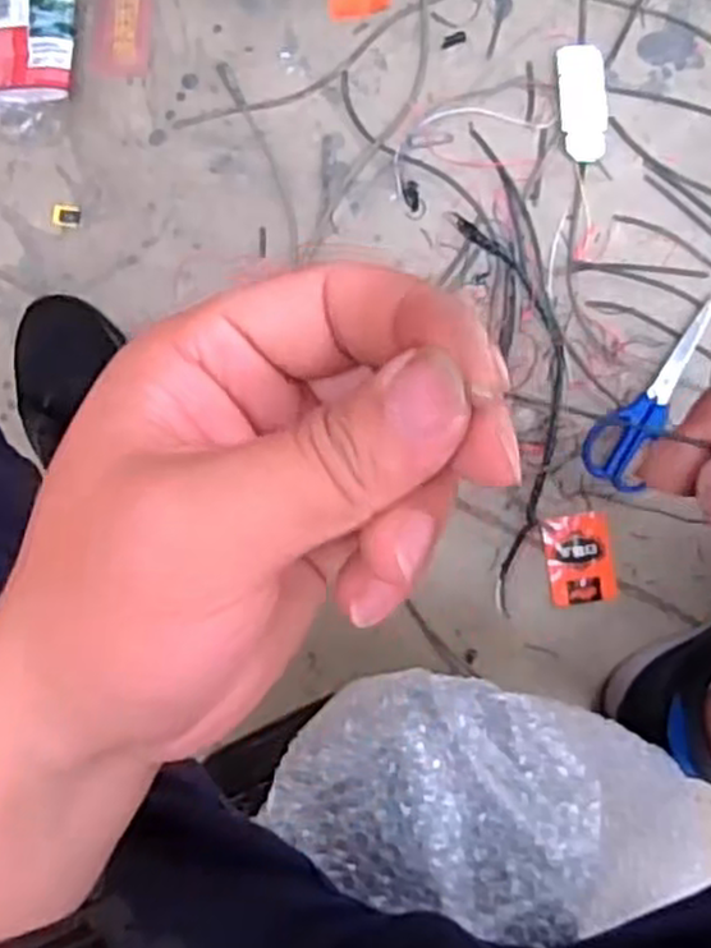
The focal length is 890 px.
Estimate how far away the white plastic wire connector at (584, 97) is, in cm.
71.4
